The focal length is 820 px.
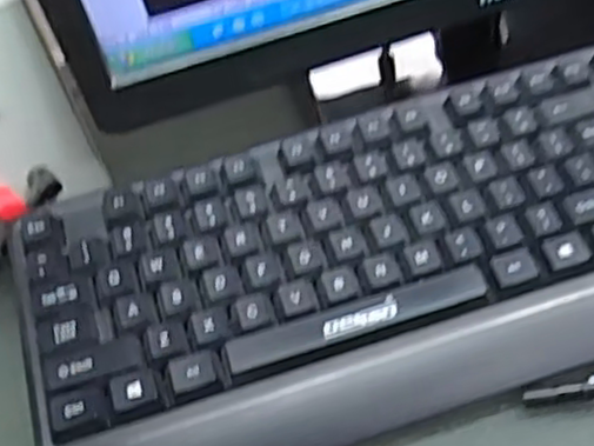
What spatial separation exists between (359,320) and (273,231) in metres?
0.06

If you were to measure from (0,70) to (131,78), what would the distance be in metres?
0.05

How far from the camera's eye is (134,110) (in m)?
0.40

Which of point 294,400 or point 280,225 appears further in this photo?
point 280,225

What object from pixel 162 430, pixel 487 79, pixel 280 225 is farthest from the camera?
pixel 487 79

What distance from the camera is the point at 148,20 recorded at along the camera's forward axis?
1.263 feet

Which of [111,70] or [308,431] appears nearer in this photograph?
[308,431]

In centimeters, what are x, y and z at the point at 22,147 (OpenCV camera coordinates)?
(-12.7, -3.3, 41.6)

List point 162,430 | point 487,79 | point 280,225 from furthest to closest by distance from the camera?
point 487,79
point 280,225
point 162,430

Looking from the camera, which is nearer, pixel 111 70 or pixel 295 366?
pixel 295 366

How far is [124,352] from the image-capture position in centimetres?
34.9

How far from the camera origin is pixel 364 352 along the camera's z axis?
0.34 metres

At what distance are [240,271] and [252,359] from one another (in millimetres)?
44

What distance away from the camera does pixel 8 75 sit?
394 mm

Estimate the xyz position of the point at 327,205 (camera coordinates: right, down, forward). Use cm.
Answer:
(1.5, -0.7, 37.9)

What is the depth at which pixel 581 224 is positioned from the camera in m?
0.35

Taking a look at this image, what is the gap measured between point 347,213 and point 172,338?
0.10m

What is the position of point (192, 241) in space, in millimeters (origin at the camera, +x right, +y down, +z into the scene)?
(-46, 9, 376)

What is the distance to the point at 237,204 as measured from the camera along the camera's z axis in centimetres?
38.7

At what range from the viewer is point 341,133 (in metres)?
0.41

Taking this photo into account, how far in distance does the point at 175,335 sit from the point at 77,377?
42 mm

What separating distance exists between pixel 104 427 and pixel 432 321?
14.0cm

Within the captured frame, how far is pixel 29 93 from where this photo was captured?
40.4 cm
